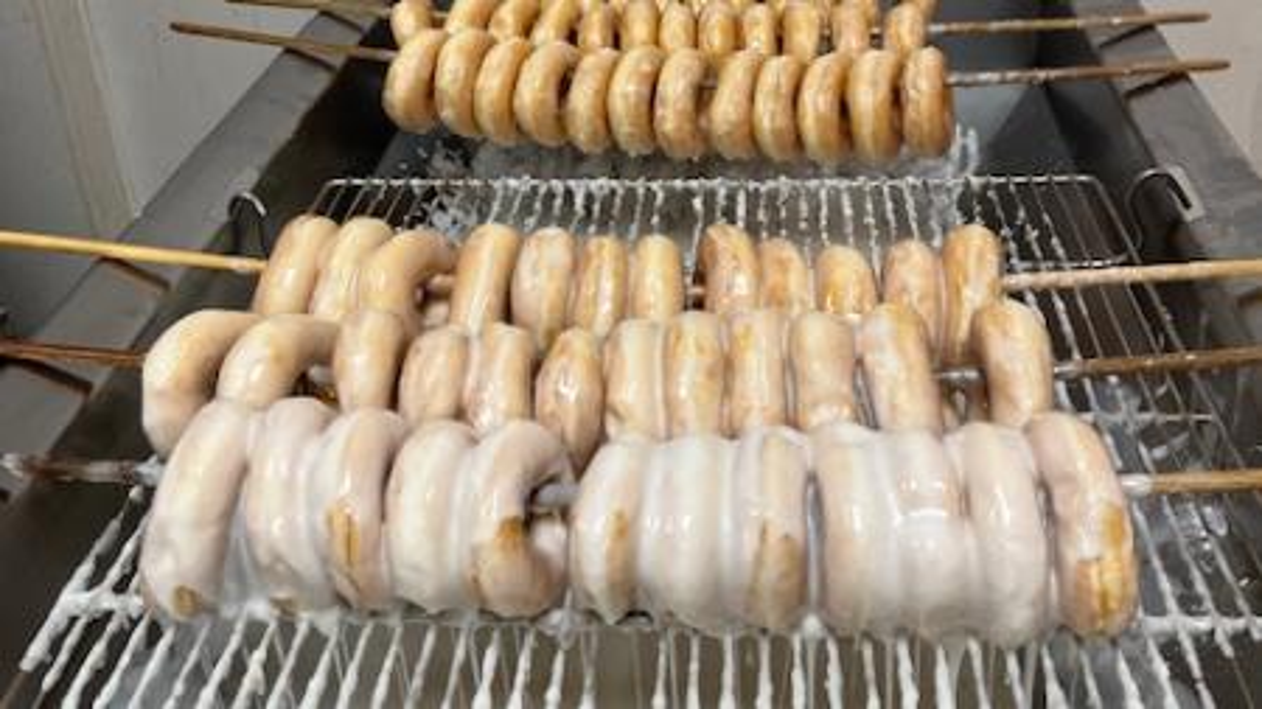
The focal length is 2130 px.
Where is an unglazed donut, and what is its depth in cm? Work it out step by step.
Location: (876, 105)
Endpoints: (873, 51), (876, 161)
Size in pixels = sqrt((876 - 873)**2 + (161 - 51)**2) = 110 px
Real size ~ 7.6 cm
Depth = focal length * real size / size in pixels = 2130 * 7.6 / 110 = 147.2 cm
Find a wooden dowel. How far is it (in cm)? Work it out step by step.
Location: (1067, 23)
Endpoints: (929, 29), (1207, 15)
Size in pixels = sqrt((1207 - 929)**2 + (29 - 15)**2) = 278 px
Real size ~ 21.1 cm
Depth = focal length * real size / size in pixels = 2130 * 21.1 / 278 = 161.7 cm
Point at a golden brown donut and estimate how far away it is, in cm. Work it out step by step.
Location: (680, 105)
Endpoints: (680, 158), (682, 51)
Size in pixels = sqrt((682 - 680)**2 + (158 - 51)**2) = 107 px
Real size ~ 7.5 cm
Depth = focal length * real size / size in pixels = 2130 * 7.5 / 107 = 149.3 cm
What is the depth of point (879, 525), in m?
1.06
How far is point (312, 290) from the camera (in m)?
1.27
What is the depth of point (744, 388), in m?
1.16
